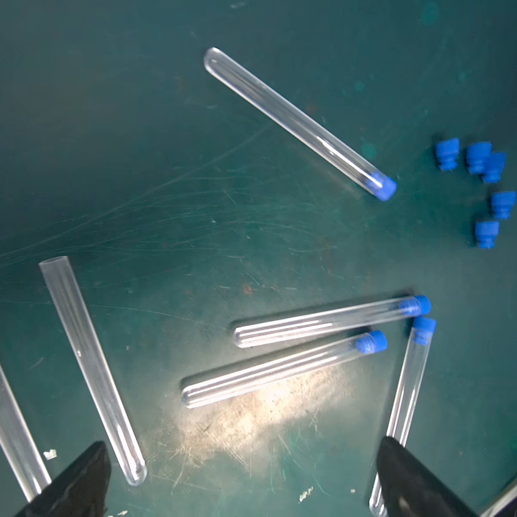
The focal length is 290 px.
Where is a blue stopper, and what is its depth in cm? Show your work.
Position in the image: (372, 343)
Edge pixels: (356, 347), (385, 338)
Apparent size = √((385 − 356)² + (347 − 338)²) = 30 px
Real size ≈ 2.5 cm
Distance = focal length × real size / apparent size = 290 × 2.5 / 30 = 24.2 cm
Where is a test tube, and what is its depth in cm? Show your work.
Position in the image: (220, 65)
Edge pixels: (205, 54), (392, 194)
Apparent size = √((392 − 205)² + (194 − 54)²) = 234 px
Real size ≈ 16.3 cm
Distance = focal length × real size / apparent size = 290 × 16.3 / 234 = 20.2 cm
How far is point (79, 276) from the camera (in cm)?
18.7
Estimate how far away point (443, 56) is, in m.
0.235
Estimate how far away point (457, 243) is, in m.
0.249
